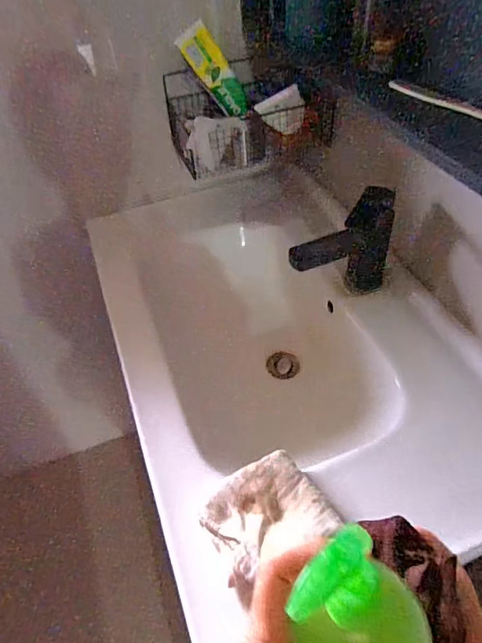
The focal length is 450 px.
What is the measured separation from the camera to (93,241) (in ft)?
2.922

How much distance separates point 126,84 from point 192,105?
0.409ft

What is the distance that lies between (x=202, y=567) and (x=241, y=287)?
0.556m

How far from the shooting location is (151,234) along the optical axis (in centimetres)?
92.1

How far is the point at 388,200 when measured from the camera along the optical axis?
2.116 ft

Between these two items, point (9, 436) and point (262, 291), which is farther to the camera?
point (9, 436)

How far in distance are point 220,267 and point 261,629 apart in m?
0.750

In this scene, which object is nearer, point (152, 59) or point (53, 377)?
point (152, 59)

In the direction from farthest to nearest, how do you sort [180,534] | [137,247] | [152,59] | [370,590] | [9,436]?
[9,436] → [137,247] → [152,59] → [180,534] → [370,590]

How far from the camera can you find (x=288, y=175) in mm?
873

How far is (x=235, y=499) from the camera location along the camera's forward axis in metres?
0.485

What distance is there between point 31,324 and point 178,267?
479 millimetres

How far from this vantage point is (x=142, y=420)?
0.583 m

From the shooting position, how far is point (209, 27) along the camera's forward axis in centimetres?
78.7

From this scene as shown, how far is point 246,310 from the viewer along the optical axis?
0.910 metres

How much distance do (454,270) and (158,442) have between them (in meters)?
0.464

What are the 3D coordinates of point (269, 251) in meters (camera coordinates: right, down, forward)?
(0.058, -0.142, 0.907)

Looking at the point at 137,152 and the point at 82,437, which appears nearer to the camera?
the point at 137,152

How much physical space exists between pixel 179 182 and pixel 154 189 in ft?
0.173

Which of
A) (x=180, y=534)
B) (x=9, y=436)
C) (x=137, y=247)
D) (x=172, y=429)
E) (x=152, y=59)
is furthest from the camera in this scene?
(x=9, y=436)

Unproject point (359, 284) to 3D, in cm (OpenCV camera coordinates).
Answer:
(18.9, -5.8, 71.6)

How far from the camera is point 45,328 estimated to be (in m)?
1.175

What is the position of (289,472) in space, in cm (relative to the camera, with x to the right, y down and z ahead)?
(5.4, 16.8, 50.1)
